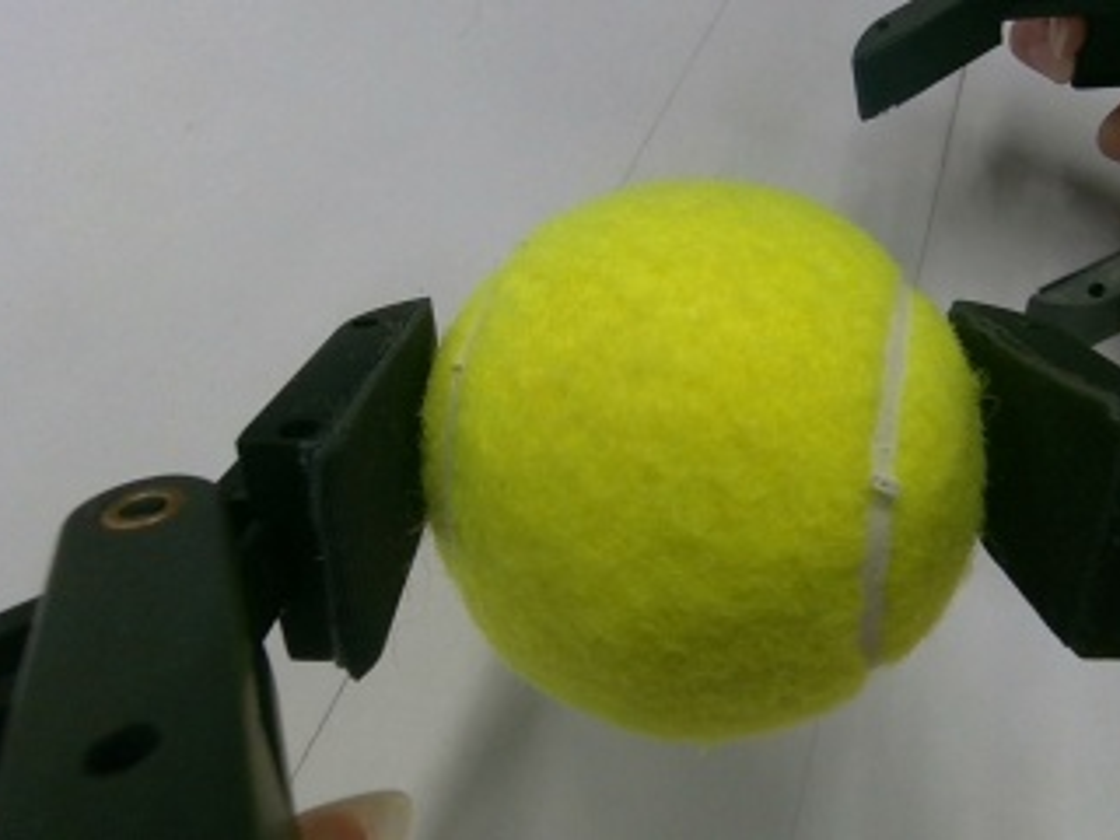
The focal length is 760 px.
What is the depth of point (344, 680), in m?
0.144
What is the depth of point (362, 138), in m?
0.214
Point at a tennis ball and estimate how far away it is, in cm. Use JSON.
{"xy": [705, 467], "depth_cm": 5.9}
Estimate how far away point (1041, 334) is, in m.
0.091
